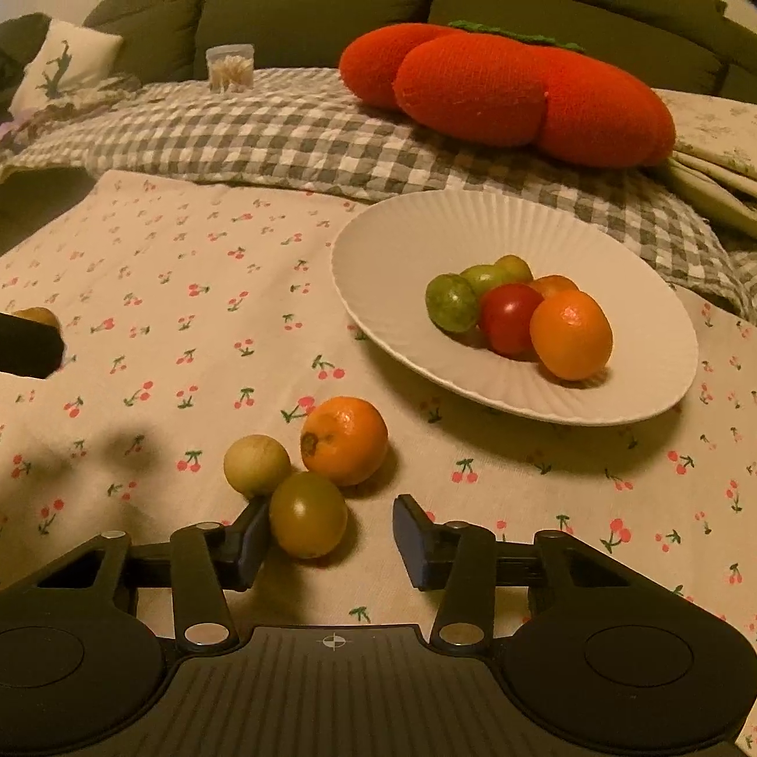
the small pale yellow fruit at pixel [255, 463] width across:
22 mm.
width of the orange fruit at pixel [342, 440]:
33 mm.
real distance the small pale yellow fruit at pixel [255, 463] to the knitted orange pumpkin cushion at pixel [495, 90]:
323 mm.
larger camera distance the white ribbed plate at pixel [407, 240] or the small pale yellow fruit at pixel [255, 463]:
The white ribbed plate.
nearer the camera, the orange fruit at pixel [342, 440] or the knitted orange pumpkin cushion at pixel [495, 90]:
The orange fruit.
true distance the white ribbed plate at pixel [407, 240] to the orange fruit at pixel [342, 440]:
159 mm.
